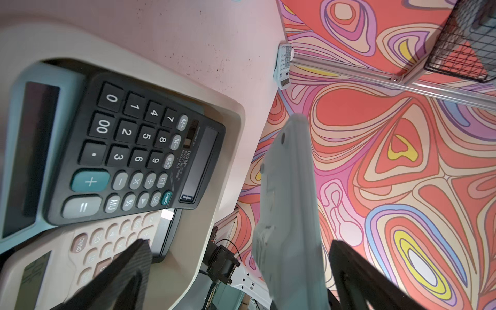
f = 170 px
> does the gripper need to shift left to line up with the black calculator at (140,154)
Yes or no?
Yes.
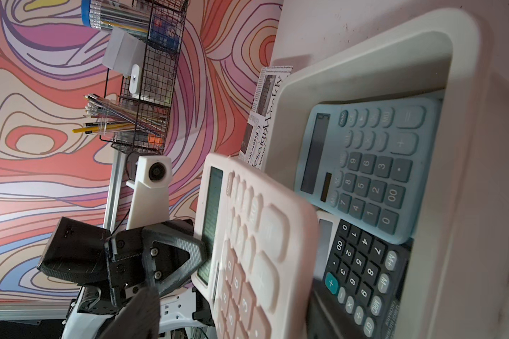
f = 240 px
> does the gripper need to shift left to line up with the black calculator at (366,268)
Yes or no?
No.
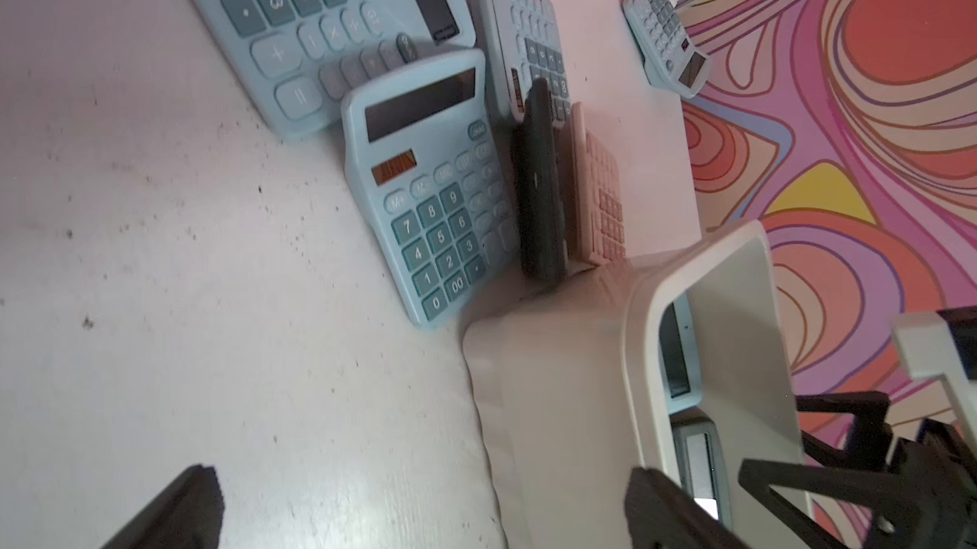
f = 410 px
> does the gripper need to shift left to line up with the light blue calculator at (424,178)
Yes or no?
Yes.
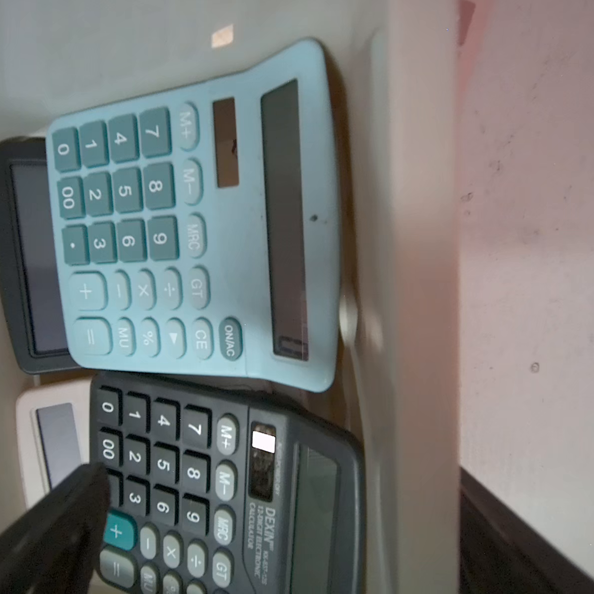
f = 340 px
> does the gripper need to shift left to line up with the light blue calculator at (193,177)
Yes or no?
Yes.
